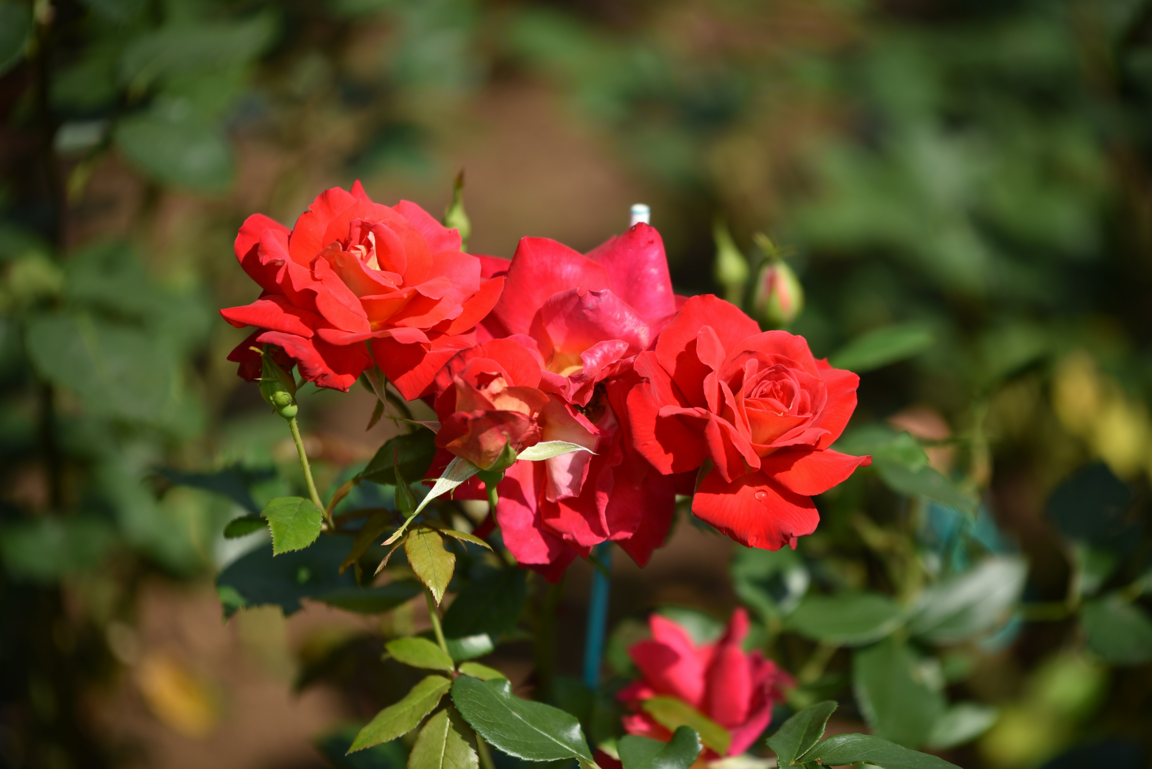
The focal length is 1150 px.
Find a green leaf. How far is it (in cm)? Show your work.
Location: (518, 722)
Edge pixels: (452, 689), (591, 756)
Size in pixels = √((591 − 452)² + (756 − 689)²) = 154 px
Physical size ≈ 4.3 cm
Depth = focal length × physical size / size in pixels = 1150 × 4.3 / 154 = 32.1 cm
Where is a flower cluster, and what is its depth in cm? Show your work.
Location: (558, 376)
Edge pixels: (240, 256), (843, 477)
Size in pixels = √((843 − 240)² + (477 − 256)²) = 642 px
Physical size ≈ 17.5 cm
Depth = focal length × physical size / size in pixels = 1150 × 17.5 / 642 = 31.3 cm
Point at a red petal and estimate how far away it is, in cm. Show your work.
Location: (755, 510)
Edge pixels: (692, 497), (814, 526)
Size in pixels = √((814 − 692)² + (526 − 497)²) = 125 px
Physical size ≈ 3.4 cm
Depth = focal length × physical size / size in pixels = 1150 × 3.4 / 125 = 31.3 cm
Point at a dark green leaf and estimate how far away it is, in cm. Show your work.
Location: (970, 601)
Edge pixels: (913, 632), (1027, 569)
Size in pixels = √((1027 − 913)² + (632 − 569)²) = 130 px
Physical size ≈ 5.2 cm
Depth = focal length × physical size / size in pixels = 1150 × 5.2 / 130 = 46.0 cm
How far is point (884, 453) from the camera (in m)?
0.39
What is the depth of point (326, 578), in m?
0.40
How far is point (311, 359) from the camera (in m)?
0.29
